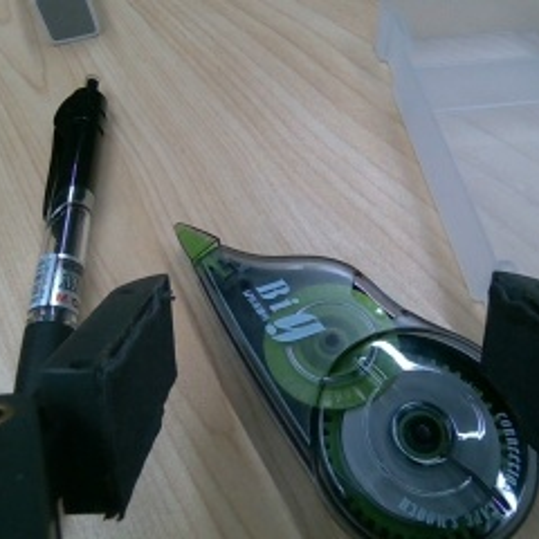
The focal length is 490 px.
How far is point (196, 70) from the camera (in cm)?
18.2
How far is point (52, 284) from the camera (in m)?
0.125
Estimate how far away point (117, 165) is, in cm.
15.7
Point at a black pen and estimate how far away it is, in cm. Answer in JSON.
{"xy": [79, 115], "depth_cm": 15.5}
